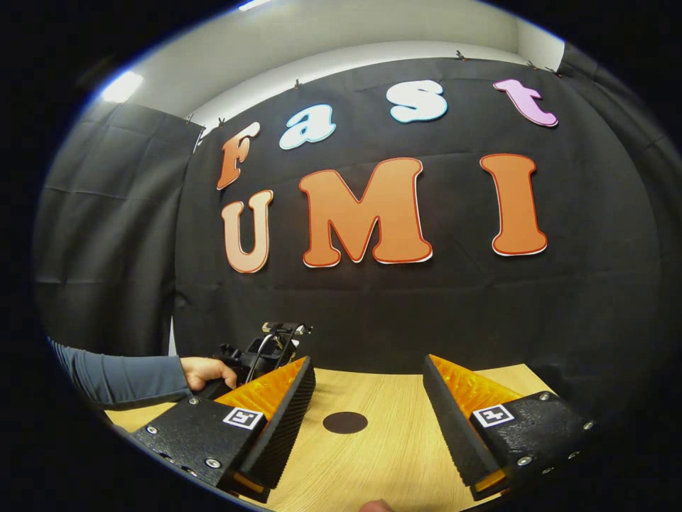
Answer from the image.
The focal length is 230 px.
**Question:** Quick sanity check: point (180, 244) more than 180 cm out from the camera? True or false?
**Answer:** False

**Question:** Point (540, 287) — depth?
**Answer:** Roughly 38.2 cm

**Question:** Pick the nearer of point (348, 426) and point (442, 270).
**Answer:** Point (348, 426)

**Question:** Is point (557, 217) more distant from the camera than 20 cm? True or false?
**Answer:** True

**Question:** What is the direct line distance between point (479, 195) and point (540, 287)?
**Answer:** Roughly 29.9 cm

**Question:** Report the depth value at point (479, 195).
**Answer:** Roughly 44.8 cm

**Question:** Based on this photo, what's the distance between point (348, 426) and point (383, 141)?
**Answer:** Roughly 79.7 cm

